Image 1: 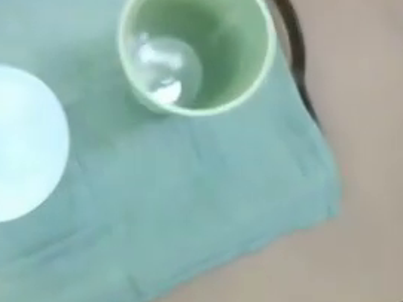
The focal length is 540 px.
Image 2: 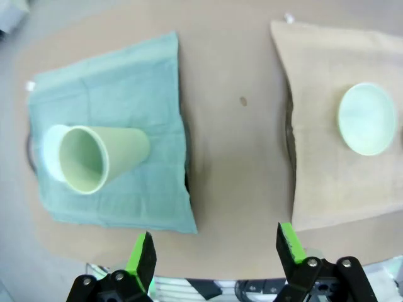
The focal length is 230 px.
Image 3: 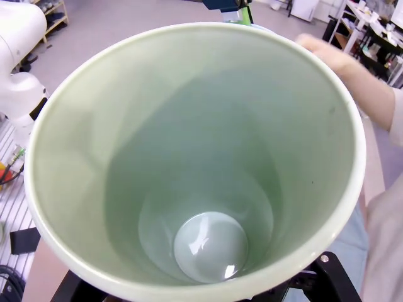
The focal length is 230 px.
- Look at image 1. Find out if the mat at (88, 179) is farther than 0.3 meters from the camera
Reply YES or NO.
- YES
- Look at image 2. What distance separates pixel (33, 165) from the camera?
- About 0.421 meters
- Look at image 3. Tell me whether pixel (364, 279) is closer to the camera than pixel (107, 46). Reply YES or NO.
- YES
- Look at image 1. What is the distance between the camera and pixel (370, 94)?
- About 0.513 meters
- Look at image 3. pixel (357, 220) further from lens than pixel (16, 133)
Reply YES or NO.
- NO
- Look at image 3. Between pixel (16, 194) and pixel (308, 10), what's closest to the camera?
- Pixel (16, 194)
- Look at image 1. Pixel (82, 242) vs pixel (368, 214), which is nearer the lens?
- Pixel (82, 242)
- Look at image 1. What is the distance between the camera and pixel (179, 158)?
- About 0.461 meters
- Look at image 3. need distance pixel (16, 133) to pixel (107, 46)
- About 1.949 meters
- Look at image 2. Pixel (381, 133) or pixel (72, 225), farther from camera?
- Pixel (72, 225)
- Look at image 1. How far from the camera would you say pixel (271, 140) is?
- About 0.467 meters
